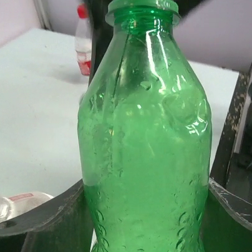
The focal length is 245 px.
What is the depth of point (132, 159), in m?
0.096
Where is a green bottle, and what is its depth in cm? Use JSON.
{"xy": [144, 141], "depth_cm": 9.3}
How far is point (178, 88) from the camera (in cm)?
9.7
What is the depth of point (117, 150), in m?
0.096
